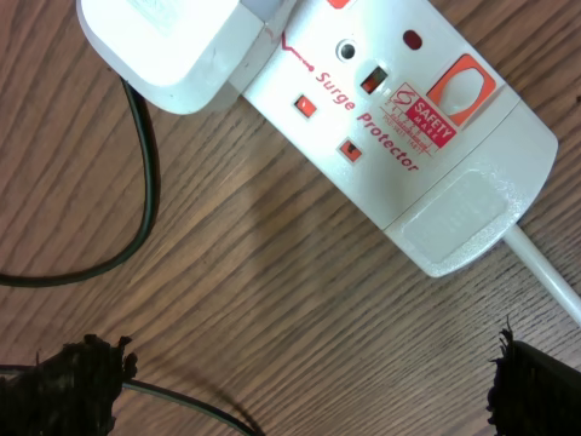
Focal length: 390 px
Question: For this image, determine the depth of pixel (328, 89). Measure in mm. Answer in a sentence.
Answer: The camera sees pixel (328, 89) at a depth of 133 millimetres.

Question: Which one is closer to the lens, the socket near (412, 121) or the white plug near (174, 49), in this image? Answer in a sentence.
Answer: Between the socket near (412, 121) and the white plug near (174, 49), the one more in the foreground is the white plug.

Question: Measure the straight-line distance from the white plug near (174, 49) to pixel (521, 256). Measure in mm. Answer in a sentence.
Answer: distance from the white plug near (174, 49) to pixel (521, 256) is roughly 141 millimetres

